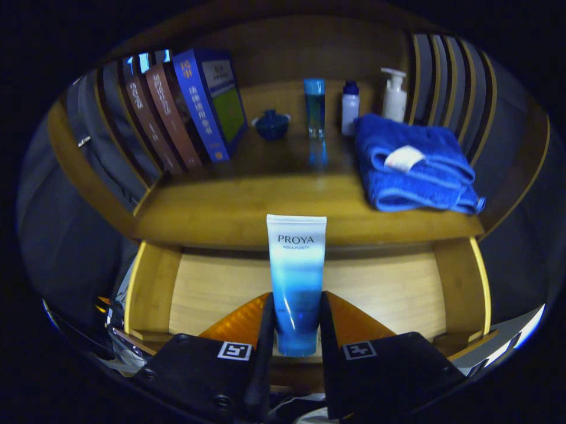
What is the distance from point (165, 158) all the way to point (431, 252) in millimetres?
547

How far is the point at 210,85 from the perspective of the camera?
23.4cm

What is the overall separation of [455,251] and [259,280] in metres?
0.335

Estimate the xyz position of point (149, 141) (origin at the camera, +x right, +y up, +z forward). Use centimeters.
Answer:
(-25.1, 15.3, 26.9)

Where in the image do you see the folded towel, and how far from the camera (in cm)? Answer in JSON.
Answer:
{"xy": [413, 165], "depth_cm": 18.2}

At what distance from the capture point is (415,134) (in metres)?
0.209

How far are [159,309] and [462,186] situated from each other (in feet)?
1.776

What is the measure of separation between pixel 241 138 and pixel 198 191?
18.3cm

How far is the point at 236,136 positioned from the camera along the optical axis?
1.215 ft

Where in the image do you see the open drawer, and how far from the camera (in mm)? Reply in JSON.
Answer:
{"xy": [212, 289], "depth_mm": 309}

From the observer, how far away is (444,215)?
0.190 meters

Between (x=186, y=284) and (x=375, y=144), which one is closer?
(x=375, y=144)

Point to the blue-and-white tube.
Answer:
(295, 277)

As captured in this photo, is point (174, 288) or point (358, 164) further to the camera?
point (174, 288)

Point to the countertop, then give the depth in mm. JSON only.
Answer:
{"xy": [247, 212], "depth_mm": 249}

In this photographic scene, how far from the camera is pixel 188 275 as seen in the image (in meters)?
0.332

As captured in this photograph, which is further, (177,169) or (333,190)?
(177,169)

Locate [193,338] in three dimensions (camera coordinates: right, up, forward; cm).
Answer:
(-4.4, -6.6, 6.3)

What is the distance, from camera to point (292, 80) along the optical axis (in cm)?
32.6

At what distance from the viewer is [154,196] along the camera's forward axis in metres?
0.307

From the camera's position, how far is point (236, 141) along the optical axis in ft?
1.232
